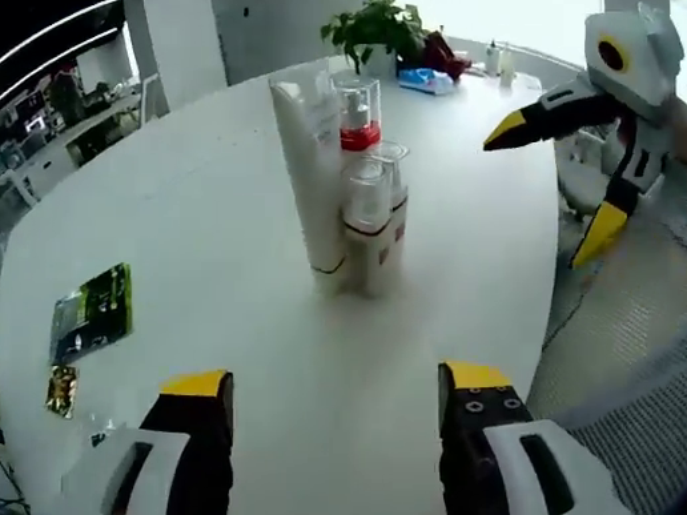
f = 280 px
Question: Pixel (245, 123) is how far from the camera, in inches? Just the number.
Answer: 23.0

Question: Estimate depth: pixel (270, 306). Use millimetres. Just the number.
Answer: 249

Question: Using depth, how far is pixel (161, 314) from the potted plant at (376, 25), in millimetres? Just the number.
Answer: 941

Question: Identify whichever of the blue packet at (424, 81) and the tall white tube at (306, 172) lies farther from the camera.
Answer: blue packet

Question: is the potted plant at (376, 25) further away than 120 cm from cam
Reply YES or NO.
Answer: NO.

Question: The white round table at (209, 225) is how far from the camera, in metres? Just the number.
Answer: 0.333

